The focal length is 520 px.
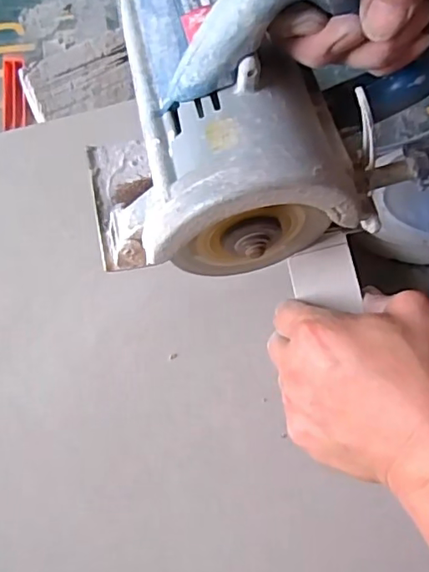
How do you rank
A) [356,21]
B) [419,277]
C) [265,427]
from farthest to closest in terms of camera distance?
[419,277]
[265,427]
[356,21]

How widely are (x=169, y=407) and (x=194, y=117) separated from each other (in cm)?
23.0

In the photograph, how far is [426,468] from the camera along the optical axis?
0.801 ft

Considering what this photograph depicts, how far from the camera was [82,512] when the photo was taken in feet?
1.224

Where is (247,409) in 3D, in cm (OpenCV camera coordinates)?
(2.4, 10.3, 41.8)

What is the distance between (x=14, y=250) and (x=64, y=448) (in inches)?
6.87

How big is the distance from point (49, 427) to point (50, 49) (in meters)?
0.400

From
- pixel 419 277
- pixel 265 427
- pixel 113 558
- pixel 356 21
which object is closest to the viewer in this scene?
pixel 356 21

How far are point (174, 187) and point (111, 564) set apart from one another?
28.0 cm

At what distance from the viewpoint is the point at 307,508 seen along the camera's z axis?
15.62 inches

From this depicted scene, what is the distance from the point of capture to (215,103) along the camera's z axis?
0.277 metres

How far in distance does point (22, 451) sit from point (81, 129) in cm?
28.6

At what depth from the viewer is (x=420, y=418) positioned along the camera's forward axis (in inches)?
9.76

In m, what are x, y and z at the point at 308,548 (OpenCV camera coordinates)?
(0.069, 0.201, 0.387)

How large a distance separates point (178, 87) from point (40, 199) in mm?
220

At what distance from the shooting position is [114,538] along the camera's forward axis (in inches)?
14.50

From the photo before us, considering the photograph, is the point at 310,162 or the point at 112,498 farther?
the point at 112,498

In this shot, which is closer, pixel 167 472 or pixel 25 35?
pixel 167 472

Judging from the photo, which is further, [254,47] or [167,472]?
[167,472]

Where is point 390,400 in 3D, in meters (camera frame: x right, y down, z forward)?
(0.082, 0.056, 0.255)

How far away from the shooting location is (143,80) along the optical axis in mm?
307

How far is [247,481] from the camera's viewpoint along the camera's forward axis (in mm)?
399

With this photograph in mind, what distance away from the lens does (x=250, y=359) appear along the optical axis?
429 mm
